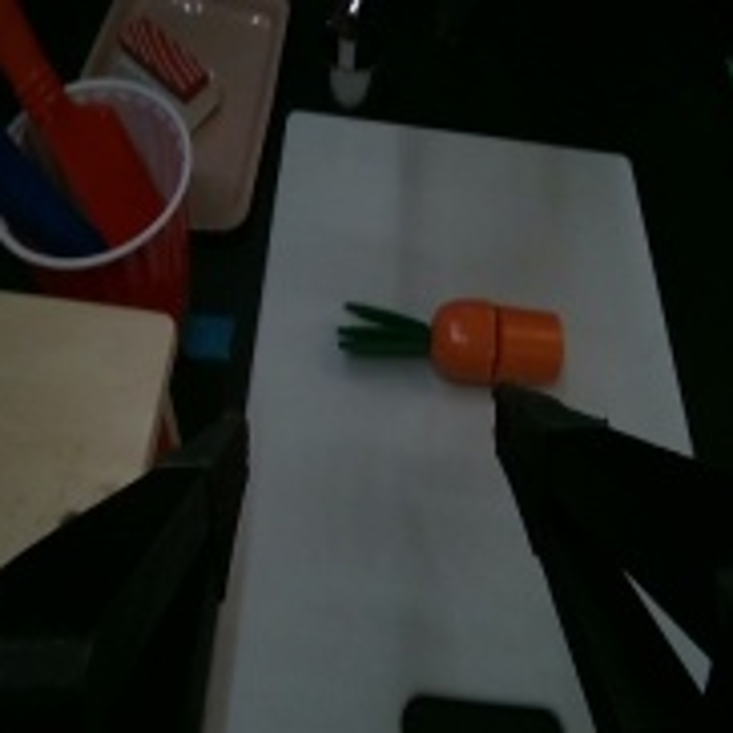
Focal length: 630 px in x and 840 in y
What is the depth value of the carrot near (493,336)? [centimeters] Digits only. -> 36.2
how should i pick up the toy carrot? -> grip it gently around its thick body
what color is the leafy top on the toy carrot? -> the leafy top is dark green.
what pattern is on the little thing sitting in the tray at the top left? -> it has red and white stripes on top.
